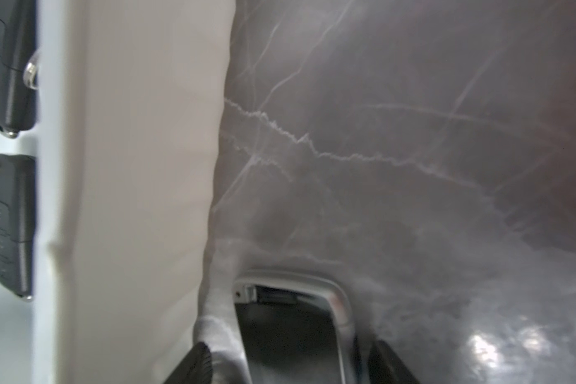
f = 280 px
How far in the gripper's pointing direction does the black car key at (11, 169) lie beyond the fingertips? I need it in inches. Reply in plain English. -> Depth-wise, along the approach, the black car key at (11, 169) lies in front of the fingers by 2.2 in.
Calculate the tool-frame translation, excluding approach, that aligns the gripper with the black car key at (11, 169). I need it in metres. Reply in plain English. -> The sideways and vertical offset from the gripper's axis to the black car key at (11, 169) is 0.125 m left and 0.042 m up.
